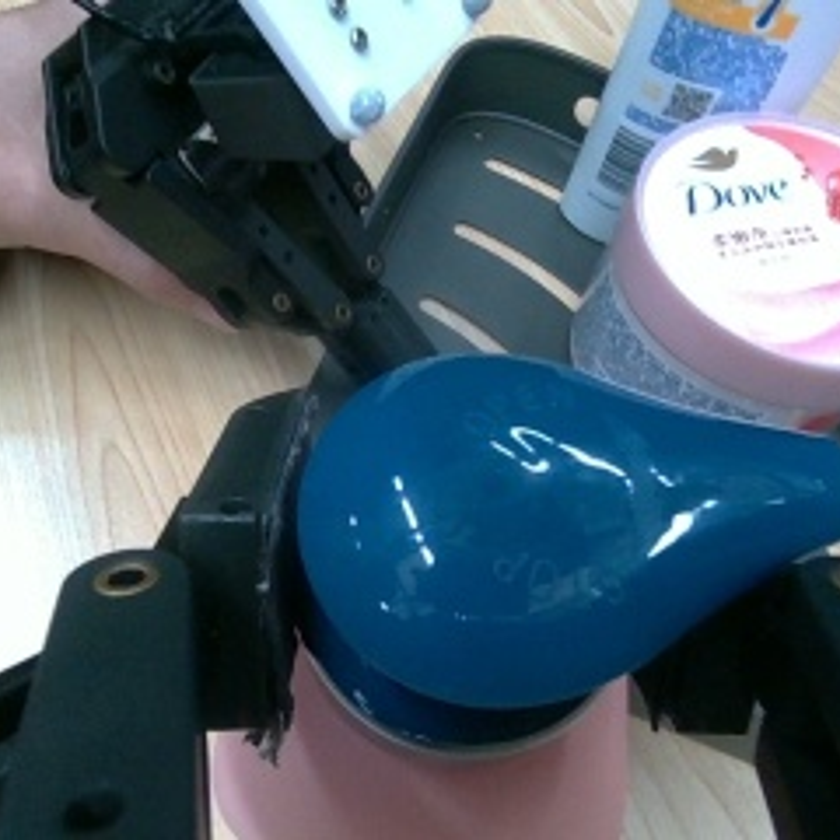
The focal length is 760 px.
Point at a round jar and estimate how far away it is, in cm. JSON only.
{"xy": [789, 264], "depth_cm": 20.6}
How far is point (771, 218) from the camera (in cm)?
21.4
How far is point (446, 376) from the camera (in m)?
0.084
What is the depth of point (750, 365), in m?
0.199
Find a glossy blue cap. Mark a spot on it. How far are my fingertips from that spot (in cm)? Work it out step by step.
Where the fingertips would meet: pixel (432, 477), depth: about 11.2 cm
Glossy blue cap: pixel (561, 540), depth: about 7.2 cm
Forward = object depth - fingertip depth = 7.2 - 11.2 = -4.0 cm
Right of the fingertips: about 0.9 cm
Down from the fingertips: about 0.3 cm
Distance = sqrt(forward^2 + right^2 + down^2) = sqrt((-4.0)^2 + 0.9^2 + 0.3^2) = 4.1 cm
